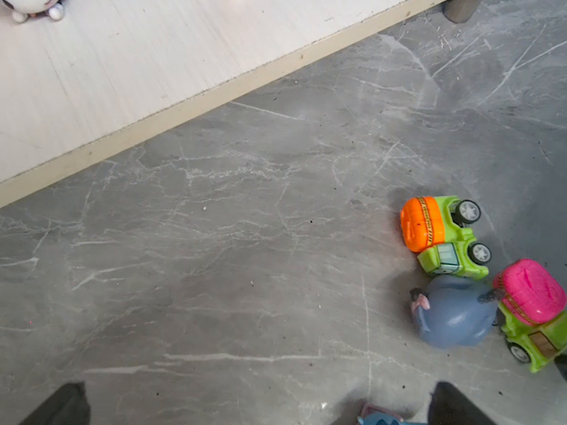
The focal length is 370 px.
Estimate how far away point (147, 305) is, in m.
0.208
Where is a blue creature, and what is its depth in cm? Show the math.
Location: (454, 310)
Edge pixels: (411, 312), (496, 312)
Size in the image = 496 - 411 = 85 px
Real size ~ 4.1 cm
Distance from the camera = focal length * real size / size in the image = 370 * 4.1 / 85 = 17.8 cm
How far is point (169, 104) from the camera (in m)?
0.184
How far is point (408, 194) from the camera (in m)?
0.247
